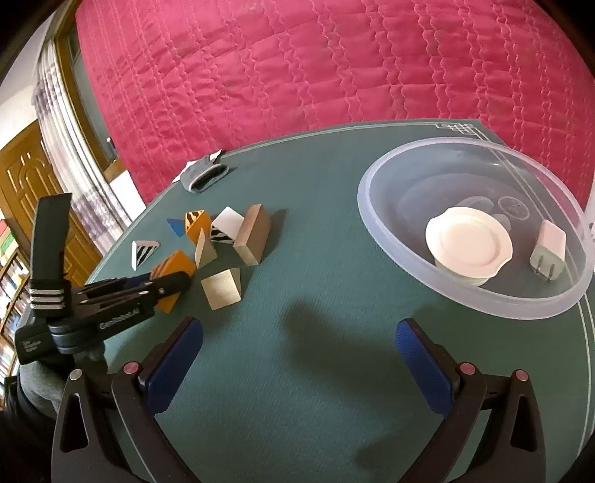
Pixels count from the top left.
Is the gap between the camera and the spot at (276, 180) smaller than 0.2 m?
no
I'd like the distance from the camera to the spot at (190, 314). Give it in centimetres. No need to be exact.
18
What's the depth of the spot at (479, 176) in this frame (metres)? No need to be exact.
0.18
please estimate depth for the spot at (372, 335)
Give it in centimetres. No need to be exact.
13
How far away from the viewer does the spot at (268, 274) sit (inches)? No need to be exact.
7
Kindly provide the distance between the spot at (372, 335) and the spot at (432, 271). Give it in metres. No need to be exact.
0.05
